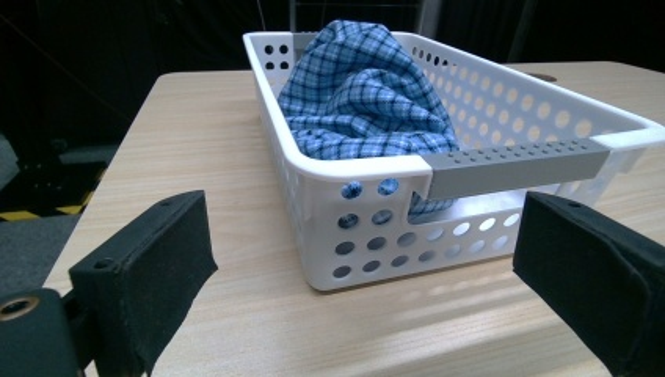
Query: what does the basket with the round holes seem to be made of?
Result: it looks like it's made of plastic.
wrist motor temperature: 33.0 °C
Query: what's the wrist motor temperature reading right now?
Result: 33.0 °C
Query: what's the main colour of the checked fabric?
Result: blue
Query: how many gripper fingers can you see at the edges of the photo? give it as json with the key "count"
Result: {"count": 2}
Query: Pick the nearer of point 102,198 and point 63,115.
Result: Point 102,198
